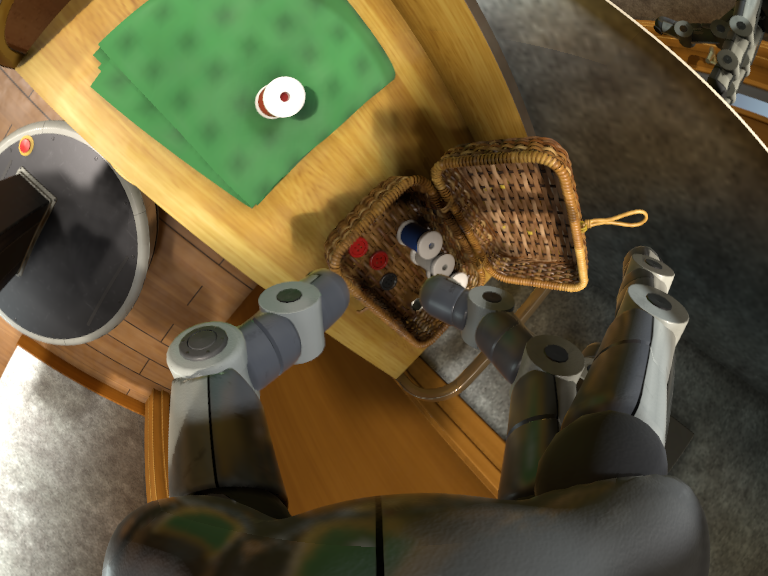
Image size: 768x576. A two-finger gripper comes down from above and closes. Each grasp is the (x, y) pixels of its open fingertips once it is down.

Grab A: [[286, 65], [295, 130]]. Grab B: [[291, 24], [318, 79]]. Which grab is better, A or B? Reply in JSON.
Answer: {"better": "A", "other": "misses"}

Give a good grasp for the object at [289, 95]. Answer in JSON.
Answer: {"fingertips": [[265, 70], [287, 130]]}

